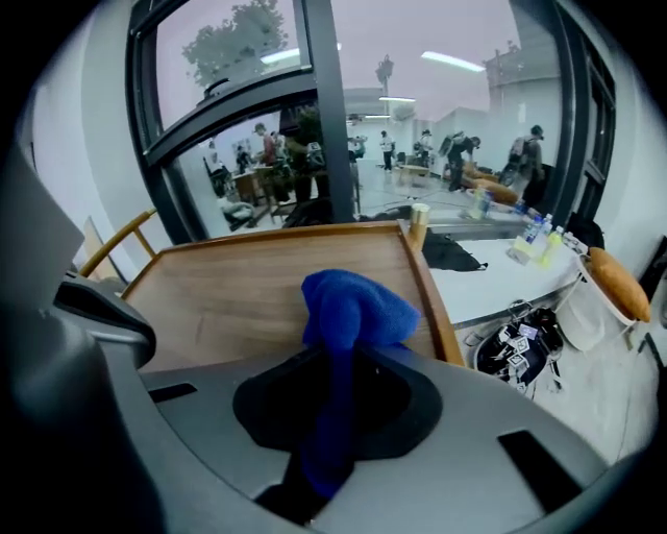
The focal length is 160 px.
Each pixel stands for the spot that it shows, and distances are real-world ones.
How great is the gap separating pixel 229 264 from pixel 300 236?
5.02 inches

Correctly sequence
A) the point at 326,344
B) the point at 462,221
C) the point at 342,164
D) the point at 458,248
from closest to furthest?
1. the point at 326,344
2. the point at 342,164
3. the point at 458,248
4. the point at 462,221

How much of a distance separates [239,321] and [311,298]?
0.10 m

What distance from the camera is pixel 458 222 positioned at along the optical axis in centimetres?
75.6

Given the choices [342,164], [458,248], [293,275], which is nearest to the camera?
[293,275]

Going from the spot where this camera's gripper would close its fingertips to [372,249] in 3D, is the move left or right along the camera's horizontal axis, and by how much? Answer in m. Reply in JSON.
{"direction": "right", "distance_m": 0.047}

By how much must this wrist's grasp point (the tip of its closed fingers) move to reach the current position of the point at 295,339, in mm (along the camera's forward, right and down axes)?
(20, -33, 11)

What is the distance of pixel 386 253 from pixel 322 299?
11.7 centimetres

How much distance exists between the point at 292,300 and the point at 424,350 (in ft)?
0.43

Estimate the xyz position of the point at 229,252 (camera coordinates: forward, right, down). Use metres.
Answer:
(0.252, -0.206, -0.023)

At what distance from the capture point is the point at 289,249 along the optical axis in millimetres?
230

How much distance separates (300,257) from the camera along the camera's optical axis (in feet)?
0.70

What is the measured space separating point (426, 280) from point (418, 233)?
0.09 metres

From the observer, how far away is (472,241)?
66.9 cm

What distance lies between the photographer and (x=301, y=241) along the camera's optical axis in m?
0.24

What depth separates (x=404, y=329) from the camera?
10.5 cm

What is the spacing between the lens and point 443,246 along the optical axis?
1.804ft

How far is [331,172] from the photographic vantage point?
1.560 feet

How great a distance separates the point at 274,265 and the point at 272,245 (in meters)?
0.06

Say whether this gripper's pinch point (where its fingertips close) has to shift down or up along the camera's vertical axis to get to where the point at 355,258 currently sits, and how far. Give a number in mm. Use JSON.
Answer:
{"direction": "up", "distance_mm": 62}

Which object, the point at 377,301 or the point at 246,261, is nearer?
the point at 377,301

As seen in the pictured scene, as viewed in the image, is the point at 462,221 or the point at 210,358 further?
the point at 462,221

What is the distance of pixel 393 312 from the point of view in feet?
0.34

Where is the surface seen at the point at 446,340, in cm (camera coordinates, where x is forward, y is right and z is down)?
(9.1, 7.2, 5.2)

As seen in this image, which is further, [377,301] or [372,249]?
[372,249]

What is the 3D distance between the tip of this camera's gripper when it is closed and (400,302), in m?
0.06

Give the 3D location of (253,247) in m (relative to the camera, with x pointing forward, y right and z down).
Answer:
(0.250, -0.152, -0.031)
